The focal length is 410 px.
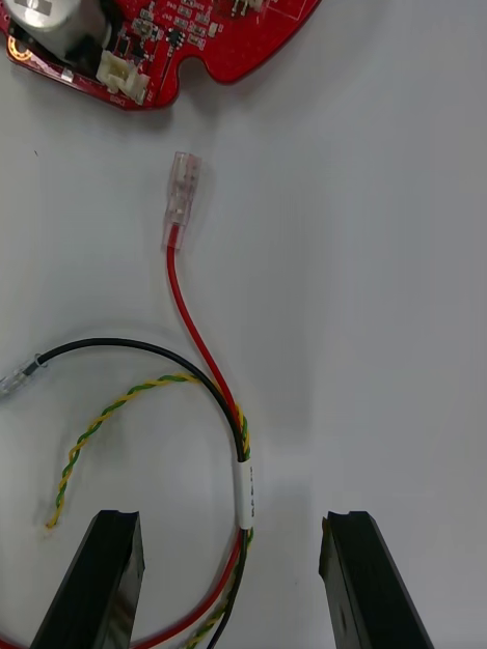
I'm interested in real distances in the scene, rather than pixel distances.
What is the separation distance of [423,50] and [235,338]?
8.7cm

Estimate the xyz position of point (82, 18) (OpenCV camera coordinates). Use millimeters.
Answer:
(-30, -58, 76)

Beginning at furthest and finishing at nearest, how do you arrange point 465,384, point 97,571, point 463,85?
point 465,384, point 463,85, point 97,571

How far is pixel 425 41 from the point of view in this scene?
102 mm

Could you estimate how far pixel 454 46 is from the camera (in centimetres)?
10.2

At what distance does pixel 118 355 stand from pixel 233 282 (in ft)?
0.12

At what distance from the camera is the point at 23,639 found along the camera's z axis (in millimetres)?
132

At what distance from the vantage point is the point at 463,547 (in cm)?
14.1

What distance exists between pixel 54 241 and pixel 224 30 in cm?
6.3

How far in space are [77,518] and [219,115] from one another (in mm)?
123

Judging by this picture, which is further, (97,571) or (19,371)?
(19,371)

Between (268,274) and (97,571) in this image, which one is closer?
(97,571)

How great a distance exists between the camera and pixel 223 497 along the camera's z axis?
0.414ft

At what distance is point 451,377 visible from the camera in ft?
0.41

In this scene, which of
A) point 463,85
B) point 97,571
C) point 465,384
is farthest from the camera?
point 465,384

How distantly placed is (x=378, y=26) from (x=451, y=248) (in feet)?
0.19

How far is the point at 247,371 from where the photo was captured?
11.7 centimetres

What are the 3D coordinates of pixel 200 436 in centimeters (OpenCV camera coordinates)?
(-1.3, 3.3, 12.1)

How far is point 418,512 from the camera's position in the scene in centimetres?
13.5

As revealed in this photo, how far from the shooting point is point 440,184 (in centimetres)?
11.0

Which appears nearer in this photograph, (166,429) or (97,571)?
(97,571)

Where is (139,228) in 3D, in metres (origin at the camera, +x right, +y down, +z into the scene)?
(-0.027, -0.025, 0.105)

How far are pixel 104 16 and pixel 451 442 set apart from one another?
0.475 feet
